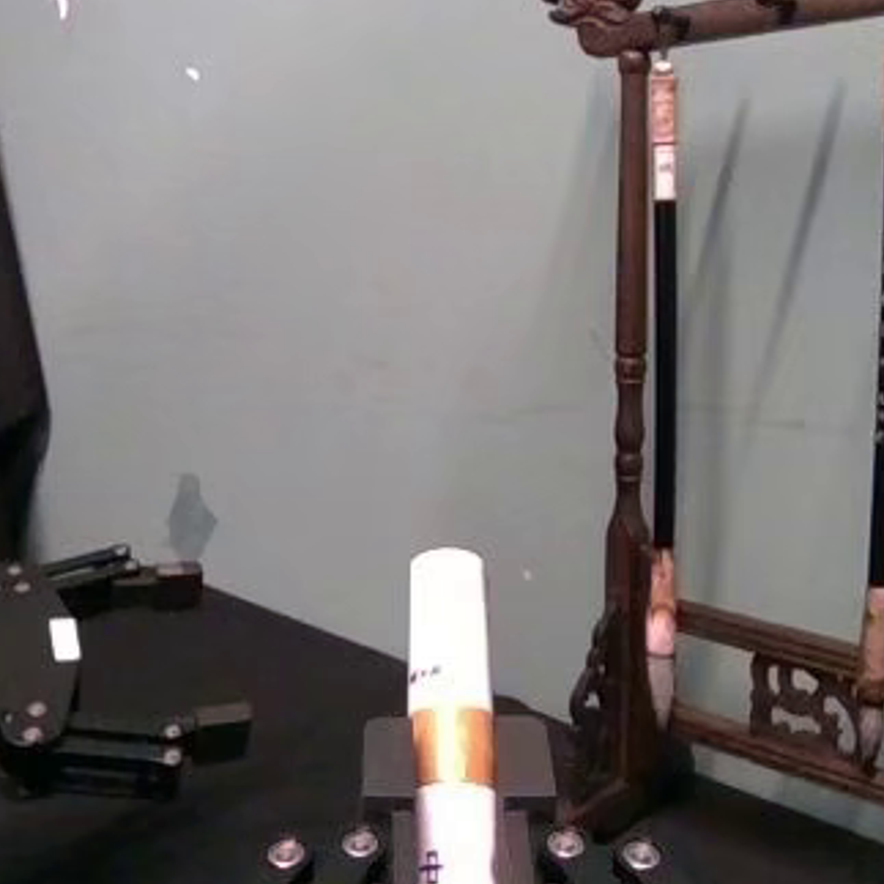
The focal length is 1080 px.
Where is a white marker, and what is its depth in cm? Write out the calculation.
Position in the image: (450, 608)
Edges: (416, 758), (492, 755)
Apparent size = √((492 - 416)² + (758 - 755)²) = 76 px
Actual size ≈ 1.1 cm
Depth = focal length × actual size / apparent size = 1080 × 1.1 / 76 = 15.6 cm
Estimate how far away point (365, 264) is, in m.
0.64
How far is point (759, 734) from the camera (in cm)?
41.8
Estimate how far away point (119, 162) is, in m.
0.81
